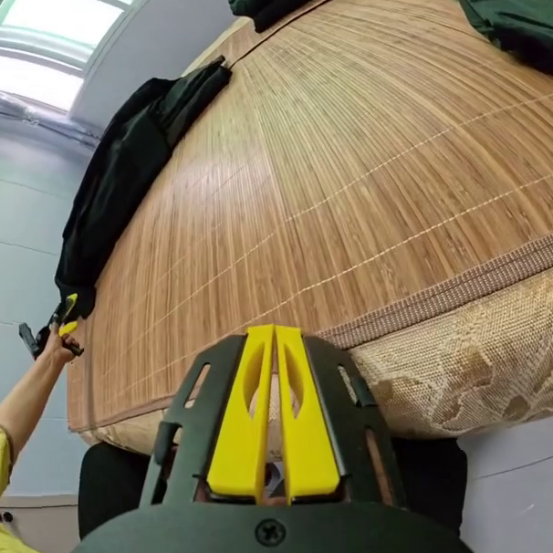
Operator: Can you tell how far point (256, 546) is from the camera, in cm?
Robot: 3.0 cm
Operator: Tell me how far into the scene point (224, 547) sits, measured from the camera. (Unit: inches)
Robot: 1.2 in
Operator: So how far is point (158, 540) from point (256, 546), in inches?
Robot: 0.8 in
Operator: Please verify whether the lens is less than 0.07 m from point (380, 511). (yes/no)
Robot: Yes
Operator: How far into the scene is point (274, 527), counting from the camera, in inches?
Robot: 1.4 in
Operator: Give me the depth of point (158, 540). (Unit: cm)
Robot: 2.9 cm
